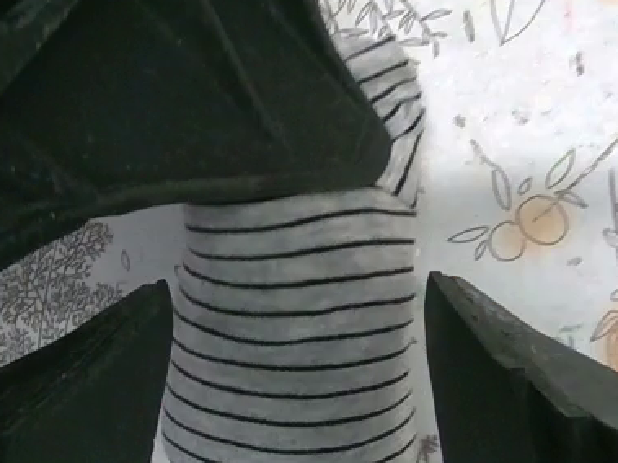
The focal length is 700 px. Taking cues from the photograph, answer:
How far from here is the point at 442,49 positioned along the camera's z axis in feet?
0.587

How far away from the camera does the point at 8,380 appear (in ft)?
0.288

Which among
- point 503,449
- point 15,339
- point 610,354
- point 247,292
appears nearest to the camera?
point 503,449

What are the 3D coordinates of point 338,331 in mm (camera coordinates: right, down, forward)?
(6, 22, 153)

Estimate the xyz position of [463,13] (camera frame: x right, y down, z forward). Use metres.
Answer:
(0.040, -0.056, 0.177)

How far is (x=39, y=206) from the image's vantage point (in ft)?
0.294

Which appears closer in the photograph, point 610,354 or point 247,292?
point 247,292

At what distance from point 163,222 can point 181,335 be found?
0.175 feet

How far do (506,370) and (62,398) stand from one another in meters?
0.055

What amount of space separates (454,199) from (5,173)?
0.120 metres

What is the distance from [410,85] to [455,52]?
0.046 ft

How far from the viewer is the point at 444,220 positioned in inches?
7.15

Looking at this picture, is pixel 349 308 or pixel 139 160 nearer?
pixel 139 160

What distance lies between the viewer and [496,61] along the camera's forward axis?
0.575 ft

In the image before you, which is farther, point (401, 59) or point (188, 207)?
point (401, 59)

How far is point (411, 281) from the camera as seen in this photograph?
16.7cm

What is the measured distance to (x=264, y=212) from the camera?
0.147 m

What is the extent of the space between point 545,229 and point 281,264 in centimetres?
7.0

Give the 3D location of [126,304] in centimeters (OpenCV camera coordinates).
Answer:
(-3.1, 1.2, 12.0)

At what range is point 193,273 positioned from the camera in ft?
0.521

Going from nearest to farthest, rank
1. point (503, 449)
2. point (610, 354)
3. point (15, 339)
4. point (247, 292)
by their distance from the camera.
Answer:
point (503, 449) → point (247, 292) → point (610, 354) → point (15, 339)

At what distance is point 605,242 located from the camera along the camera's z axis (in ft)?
0.559

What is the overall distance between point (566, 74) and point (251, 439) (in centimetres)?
11.5
